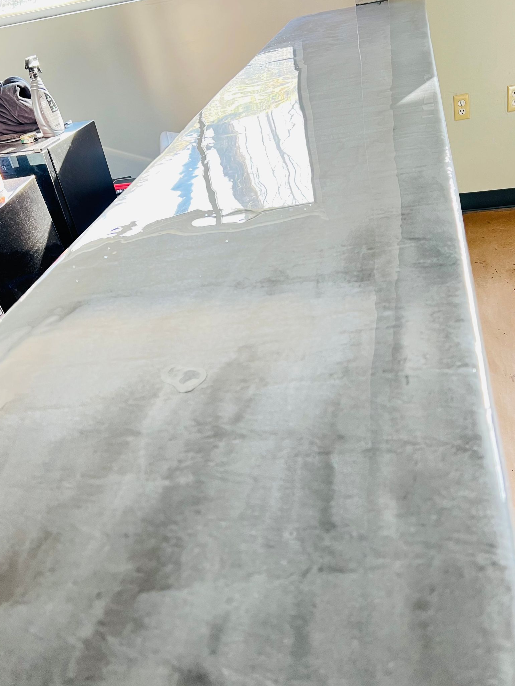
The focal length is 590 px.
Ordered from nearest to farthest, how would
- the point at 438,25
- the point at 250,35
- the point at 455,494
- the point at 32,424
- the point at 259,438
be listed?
the point at 455,494 < the point at 259,438 < the point at 32,424 < the point at 438,25 < the point at 250,35

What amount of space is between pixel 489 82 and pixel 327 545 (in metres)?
2.93

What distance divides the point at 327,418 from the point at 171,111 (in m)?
3.39

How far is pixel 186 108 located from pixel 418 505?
3.44 m

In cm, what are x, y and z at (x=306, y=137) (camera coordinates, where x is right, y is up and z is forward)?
(7, 27, 79)

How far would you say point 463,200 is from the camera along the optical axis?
2.98 m

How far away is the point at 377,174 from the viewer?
0.61 meters

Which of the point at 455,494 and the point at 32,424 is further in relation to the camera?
the point at 32,424

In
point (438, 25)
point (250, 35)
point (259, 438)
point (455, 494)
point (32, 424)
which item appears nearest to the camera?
point (455, 494)

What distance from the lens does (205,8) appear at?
3.06 m

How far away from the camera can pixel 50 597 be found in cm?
25

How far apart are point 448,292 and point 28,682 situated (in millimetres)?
313

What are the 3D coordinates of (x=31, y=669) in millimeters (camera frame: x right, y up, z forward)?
(-88, -127, 224)

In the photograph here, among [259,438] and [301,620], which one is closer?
[301,620]

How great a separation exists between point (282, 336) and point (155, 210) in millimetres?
338

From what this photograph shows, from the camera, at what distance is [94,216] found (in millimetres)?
2994

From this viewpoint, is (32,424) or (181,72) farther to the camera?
(181,72)

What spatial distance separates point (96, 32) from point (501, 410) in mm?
2882

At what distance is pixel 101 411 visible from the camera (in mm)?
361

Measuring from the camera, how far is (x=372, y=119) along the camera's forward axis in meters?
0.78

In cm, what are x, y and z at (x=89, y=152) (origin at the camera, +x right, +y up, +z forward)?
(-81, 92, 290)

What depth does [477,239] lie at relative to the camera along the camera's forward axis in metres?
2.74

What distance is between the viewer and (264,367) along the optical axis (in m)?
0.36
